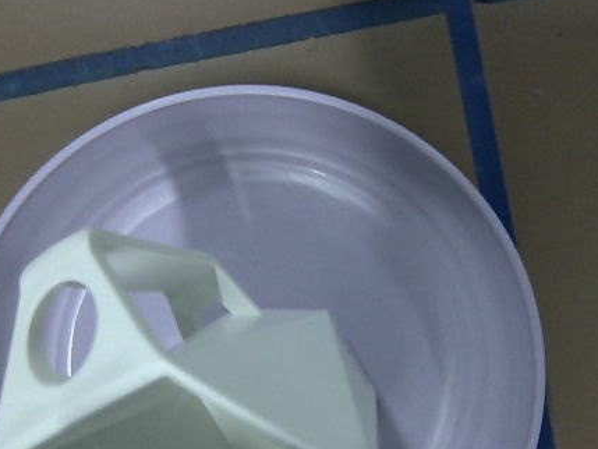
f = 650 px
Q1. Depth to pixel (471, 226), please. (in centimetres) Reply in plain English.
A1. It's about 22.6cm away.

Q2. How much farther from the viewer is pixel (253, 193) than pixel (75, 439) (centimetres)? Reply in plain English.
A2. Approximately 7.8cm.

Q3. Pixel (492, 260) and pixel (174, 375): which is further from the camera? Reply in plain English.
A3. Looks like pixel (492, 260).

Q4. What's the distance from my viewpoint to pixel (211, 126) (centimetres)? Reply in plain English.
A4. Estimated at 22.7cm.

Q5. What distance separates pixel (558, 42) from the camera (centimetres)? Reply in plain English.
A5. About 24.2cm.

